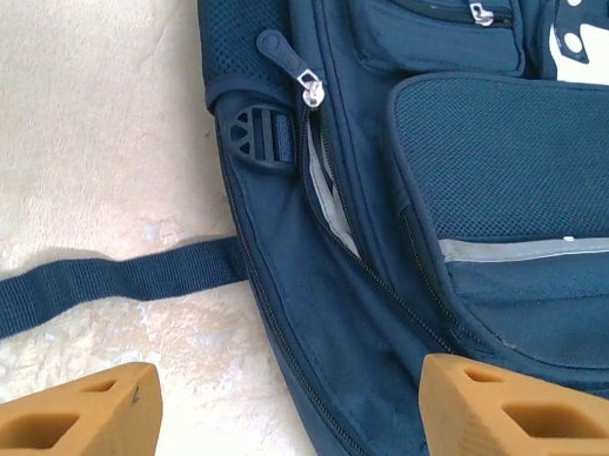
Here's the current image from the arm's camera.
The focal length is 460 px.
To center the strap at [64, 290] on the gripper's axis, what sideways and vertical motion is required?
left by 10.1 centimeters and down by 4.9 centimeters
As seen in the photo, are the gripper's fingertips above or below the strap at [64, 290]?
below
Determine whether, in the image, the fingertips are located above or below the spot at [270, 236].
below
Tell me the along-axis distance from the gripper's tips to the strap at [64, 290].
9.8 centimeters
